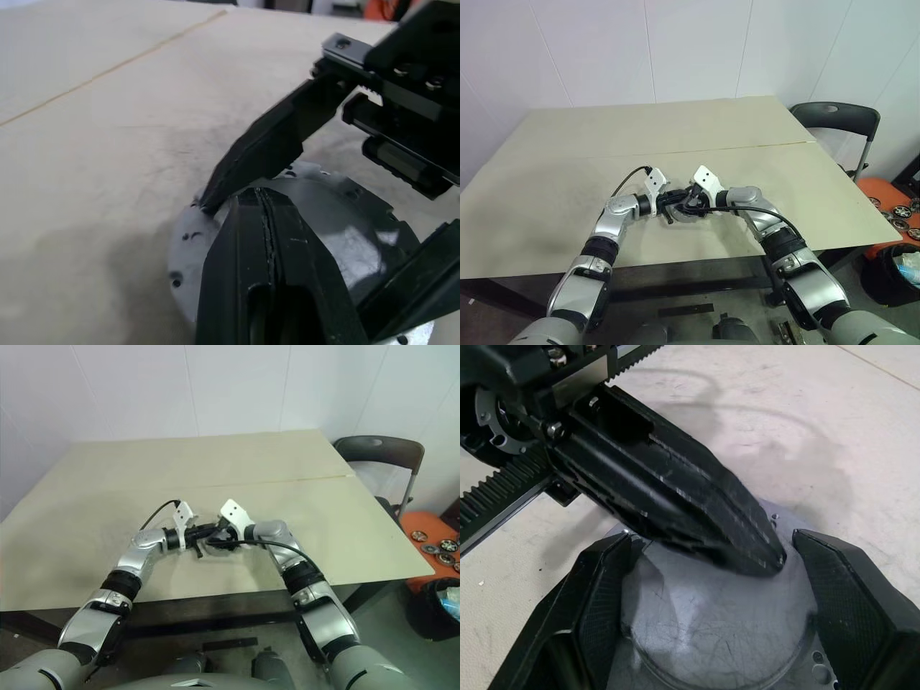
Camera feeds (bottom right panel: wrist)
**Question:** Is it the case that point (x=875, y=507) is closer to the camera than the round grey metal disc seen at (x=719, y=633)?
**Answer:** no

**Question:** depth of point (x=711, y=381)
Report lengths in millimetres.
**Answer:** 227 millimetres

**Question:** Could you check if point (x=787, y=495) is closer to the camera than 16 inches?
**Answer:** yes

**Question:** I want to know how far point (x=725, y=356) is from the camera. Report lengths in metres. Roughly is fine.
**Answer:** 0.25 metres

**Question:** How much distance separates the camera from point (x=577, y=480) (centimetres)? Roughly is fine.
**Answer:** 9 centimetres

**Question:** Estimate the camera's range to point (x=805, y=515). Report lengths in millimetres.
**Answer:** 152 millimetres

